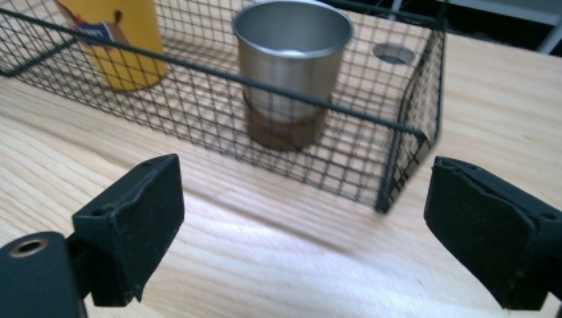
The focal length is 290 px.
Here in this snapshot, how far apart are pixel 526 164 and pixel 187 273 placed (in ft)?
0.875

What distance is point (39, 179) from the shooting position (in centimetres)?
20.5

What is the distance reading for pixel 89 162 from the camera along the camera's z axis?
216 mm

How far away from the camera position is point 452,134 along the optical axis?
249 millimetres

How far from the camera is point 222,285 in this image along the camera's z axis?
0.163m

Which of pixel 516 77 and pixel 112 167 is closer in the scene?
pixel 112 167

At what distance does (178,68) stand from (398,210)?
0.249 metres

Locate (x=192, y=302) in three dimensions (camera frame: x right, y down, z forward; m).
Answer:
(-0.048, 0.079, 0.157)

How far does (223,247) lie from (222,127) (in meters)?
0.104

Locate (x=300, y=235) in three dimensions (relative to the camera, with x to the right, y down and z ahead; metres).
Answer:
(0.013, 0.049, 0.184)

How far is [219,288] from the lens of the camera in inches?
6.37

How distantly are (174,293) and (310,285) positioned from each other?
0.251ft

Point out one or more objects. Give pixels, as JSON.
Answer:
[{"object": "wire basket", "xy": [403, 133]}]

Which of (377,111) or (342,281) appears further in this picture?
(377,111)

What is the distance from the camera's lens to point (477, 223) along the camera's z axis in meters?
0.070

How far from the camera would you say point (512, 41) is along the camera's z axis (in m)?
1.626

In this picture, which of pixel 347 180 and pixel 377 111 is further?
pixel 377 111

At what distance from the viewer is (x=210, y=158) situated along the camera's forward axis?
222mm
